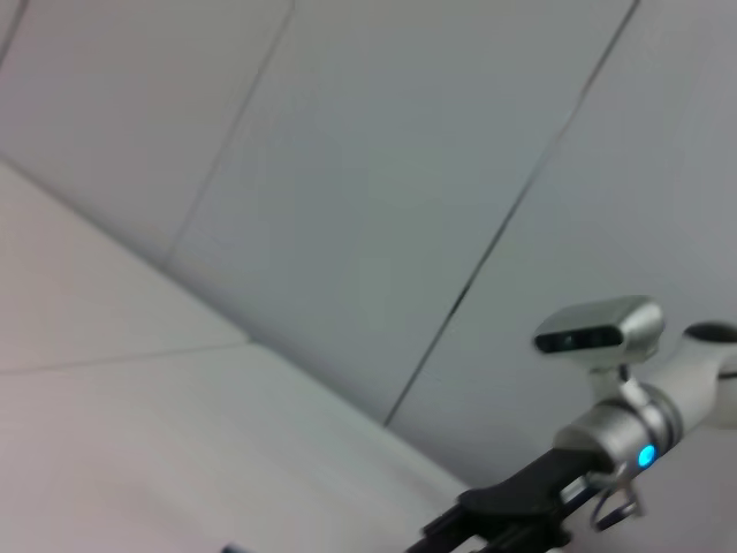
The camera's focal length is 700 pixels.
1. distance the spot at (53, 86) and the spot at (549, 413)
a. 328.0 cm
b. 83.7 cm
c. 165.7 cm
b
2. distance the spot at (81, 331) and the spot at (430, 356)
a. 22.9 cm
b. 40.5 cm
b
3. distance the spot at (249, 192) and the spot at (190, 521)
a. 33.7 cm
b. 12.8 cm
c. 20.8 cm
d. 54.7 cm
d
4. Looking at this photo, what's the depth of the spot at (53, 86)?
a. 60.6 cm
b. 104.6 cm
b
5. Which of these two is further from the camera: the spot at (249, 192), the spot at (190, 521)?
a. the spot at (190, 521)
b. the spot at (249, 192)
b
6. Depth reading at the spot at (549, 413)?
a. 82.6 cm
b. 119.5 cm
a
